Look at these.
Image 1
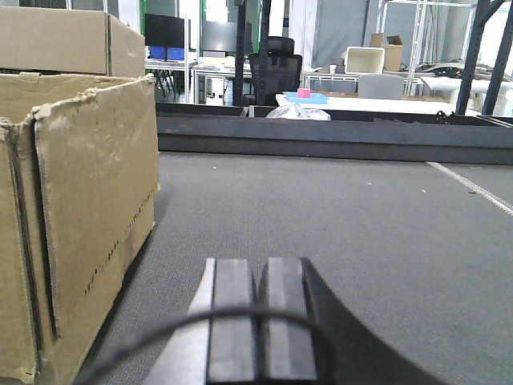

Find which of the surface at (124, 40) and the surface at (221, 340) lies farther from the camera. The surface at (124, 40) is more distant.
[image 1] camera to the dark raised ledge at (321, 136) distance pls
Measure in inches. Depth: 34.8 in.
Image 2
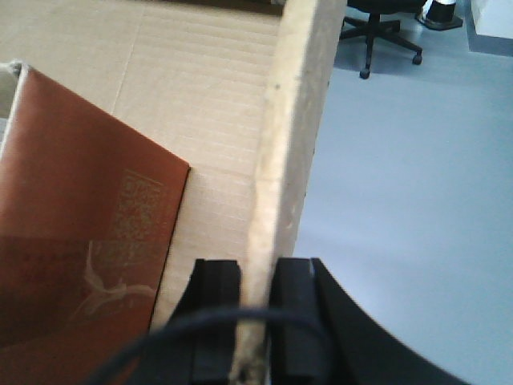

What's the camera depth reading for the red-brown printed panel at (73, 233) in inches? It's about 7.2 in away.
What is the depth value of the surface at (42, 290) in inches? Estimated at 6.7 in.
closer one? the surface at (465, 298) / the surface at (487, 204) Looks like the surface at (465, 298).
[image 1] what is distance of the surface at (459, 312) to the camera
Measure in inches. Somewhere near 15.4 in.
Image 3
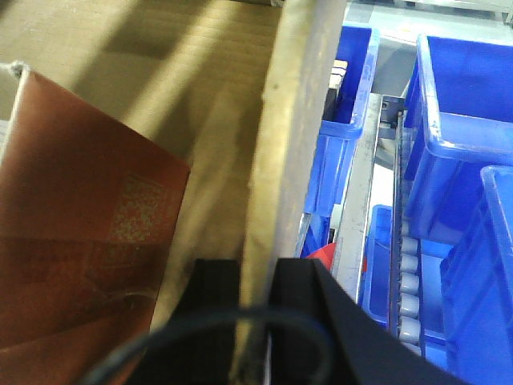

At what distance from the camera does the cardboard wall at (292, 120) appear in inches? Maybe 3.4 in.
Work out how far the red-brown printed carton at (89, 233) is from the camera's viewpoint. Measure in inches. About 7.0 in from the camera.
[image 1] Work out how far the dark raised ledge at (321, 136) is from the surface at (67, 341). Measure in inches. Looks like 27.7 in.
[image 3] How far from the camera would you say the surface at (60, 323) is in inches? Somewhere near 6.8 in.
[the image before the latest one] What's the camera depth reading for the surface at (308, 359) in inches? Approximately 3.2 in.
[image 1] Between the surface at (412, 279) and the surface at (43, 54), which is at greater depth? That would be the surface at (43, 54).
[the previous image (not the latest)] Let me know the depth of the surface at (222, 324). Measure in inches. It's roughly 3.4 in from the lens.
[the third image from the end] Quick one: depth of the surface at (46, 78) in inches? Roughly 18.8 in.
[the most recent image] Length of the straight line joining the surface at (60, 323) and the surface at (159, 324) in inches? 3.5 in
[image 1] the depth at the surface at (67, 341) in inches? Close to 10.5 in.
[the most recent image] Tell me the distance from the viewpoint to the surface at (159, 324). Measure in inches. The depth is 9.9 in.
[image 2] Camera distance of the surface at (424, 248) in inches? It's about 45.5 in away.
